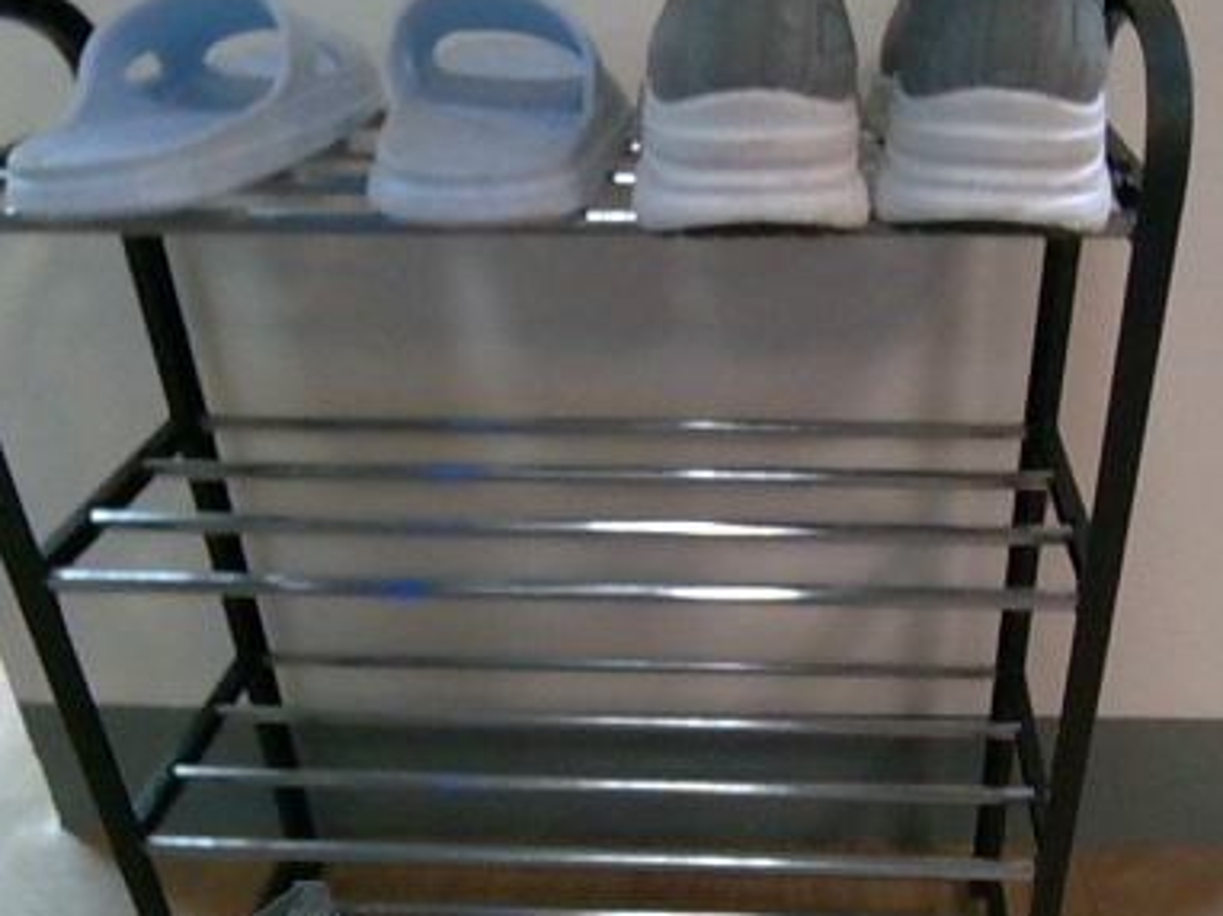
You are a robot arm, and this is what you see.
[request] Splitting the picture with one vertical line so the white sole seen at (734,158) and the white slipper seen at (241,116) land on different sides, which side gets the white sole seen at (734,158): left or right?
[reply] Right.
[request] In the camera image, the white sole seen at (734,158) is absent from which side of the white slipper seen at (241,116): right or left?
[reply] Left.
